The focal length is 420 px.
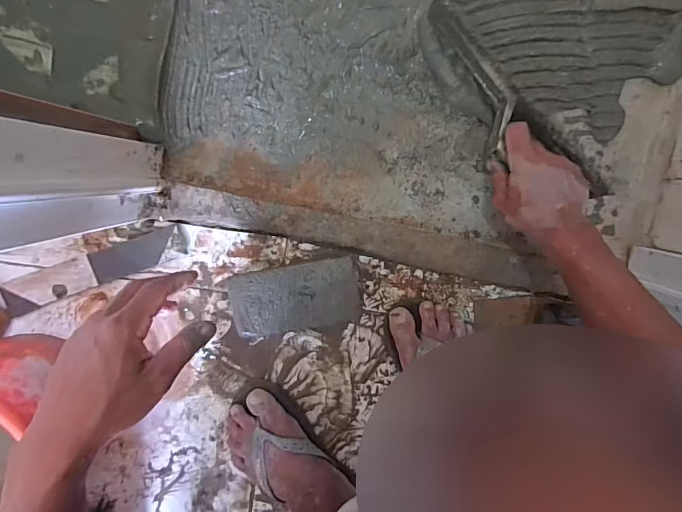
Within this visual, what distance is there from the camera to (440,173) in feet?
1.814

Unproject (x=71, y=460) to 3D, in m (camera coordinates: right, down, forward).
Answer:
(-0.187, 0.141, 0.298)

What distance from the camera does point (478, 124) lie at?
1.767 feet

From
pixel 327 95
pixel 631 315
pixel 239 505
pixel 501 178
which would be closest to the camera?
pixel 631 315

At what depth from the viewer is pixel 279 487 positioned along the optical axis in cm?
56.5

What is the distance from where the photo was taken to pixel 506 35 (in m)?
0.521

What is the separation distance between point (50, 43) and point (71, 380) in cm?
42.3

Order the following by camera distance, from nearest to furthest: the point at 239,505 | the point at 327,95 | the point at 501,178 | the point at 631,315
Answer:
the point at 631,315, the point at 501,178, the point at 327,95, the point at 239,505

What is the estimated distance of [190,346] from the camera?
1.202 feet

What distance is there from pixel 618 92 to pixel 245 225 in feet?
1.686

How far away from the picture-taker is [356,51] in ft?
1.707

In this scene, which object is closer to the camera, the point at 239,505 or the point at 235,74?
the point at 235,74

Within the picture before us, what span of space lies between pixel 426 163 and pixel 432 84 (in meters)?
0.097

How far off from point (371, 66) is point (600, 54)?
0.964ft

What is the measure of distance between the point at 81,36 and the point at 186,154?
6.96 inches

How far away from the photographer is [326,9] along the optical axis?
0.511 m

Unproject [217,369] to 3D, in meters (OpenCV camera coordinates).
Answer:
(-0.172, 0.157, 0.592)

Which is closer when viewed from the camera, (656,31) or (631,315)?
(631,315)

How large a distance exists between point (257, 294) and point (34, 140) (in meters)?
0.276

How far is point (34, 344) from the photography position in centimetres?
53.8

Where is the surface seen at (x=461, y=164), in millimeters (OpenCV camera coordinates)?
(159, -121, 551)

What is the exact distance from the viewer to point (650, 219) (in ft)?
1.840

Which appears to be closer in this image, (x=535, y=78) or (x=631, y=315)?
(x=631, y=315)
